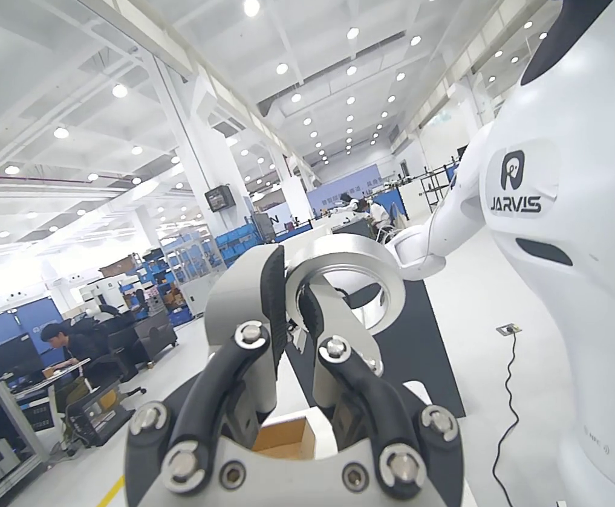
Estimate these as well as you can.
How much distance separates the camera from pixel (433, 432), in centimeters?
6.8 centimeters.
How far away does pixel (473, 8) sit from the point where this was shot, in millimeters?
5341 millimeters.
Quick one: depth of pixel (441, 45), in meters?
6.310 meters.
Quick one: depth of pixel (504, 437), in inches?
47.8 inches.
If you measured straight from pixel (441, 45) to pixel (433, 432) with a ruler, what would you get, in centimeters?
816.7 centimeters.
